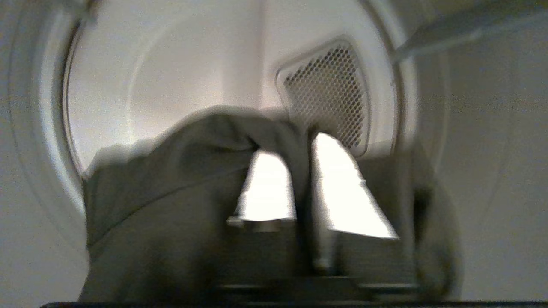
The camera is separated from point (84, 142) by 43 centimeters.
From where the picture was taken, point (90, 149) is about 44 centimeters away.
